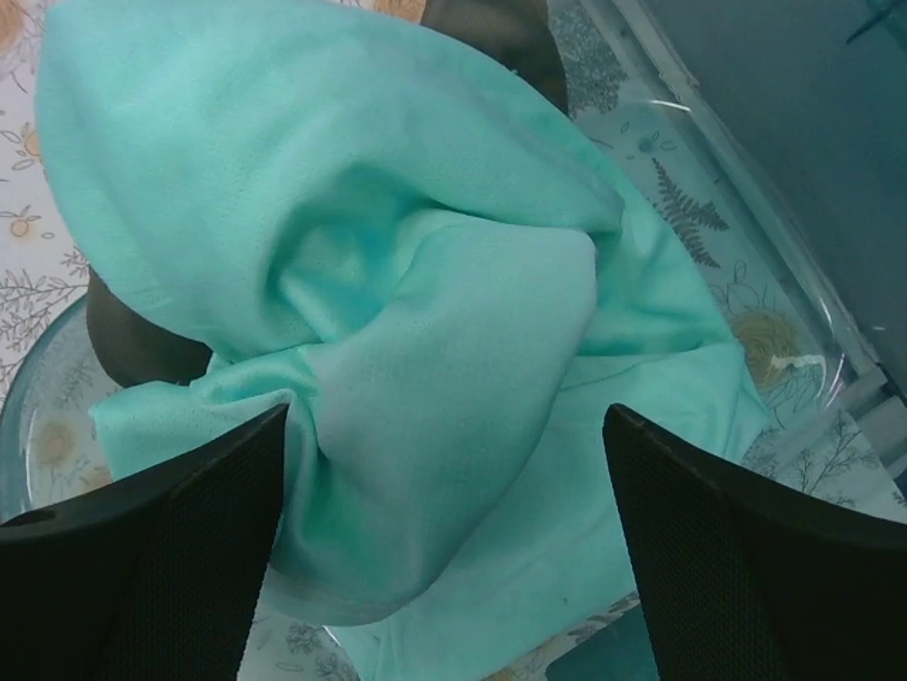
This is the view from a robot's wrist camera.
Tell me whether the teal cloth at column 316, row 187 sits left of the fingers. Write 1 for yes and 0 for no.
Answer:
1
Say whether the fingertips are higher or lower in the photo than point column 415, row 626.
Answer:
In the photo, the fingertips appear higher than point column 415, row 626.
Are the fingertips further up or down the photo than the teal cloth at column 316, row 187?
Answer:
The fingertips are further down in the photo.
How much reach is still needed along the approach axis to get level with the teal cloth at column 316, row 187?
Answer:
In the gripper's forward direction, the gap from the tips to the teal cloth at column 316, row 187 measures 3.6 centimeters.
